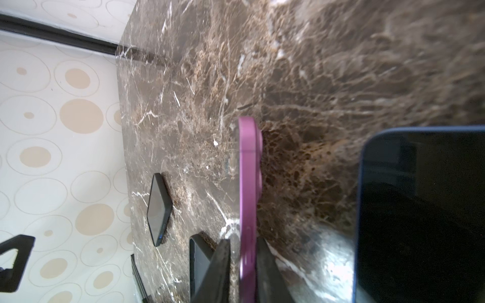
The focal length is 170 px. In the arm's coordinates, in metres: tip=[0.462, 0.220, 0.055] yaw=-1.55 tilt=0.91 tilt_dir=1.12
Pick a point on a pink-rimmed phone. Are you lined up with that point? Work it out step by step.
Pink-rimmed phone: at (248, 267)
Spot straight below the gripper: (280, 223)
Error right in the picture ≈ 0.020 m, ignoring height (the point only appears left of the landing spot because of the viewpoint)
Error up in the picture ≈ 0.008 m, ignoring height (the point only appears below the landing spot because of the viewpoint)
Picture right, in the arm's axes = (cos(yaw), sin(yaw)) = (cos(-1.55), sin(-1.55)) = (0.021, -1.000)
Picture up, in the arm's axes = (-sin(yaw), cos(yaw)) = (1.000, 0.021)
Move = error right × picture right + error up × picture up = 0.020 × (0.021, -1.000) + 0.008 × (1.000, 0.021) = (0.008, -0.020) m
New position = tip + move = (0.462, 0.220) + (0.008, -0.020) = (0.470, 0.200) m
Length of the move = √(0.008² + (-0.020)²) = 0.022 m
Lined up (within 0.02 m)? 0.022 ≥ 0.02, so no
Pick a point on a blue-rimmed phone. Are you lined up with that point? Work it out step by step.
Blue-rimmed phone: at (420, 251)
Spot straight below the gripper: (280, 223)
Error right in the picture ≈ 0.067 m
Error up in the picture ≈ 0.019 m, ignoring height (the point only appears below the landing spot because of the viewpoint)
Picture right, in the arm's axes = (cos(yaw), sin(yaw)) = (cos(-1.55), sin(-1.55)) = (0.021, -1.000)
Picture up, in the arm's axes = (-sin(yaw), cos(yaw)) = (1.000, 0.021)
Move = error right × picture right + error up × picture up = 0.067 × (0.021, -1.000) + 0.019 × (1.000, 0.021) = (0.020, -0.067) m
New position = tip + move = (0.462, 0.220) + (0.020, -0.067) = (0.482, 0.153) m
Length of the move = √(0.020² + (-0.067)²) = 0.070 m
Lined up (within 0.02 m)? 0.070 ≥ 0.02, so no
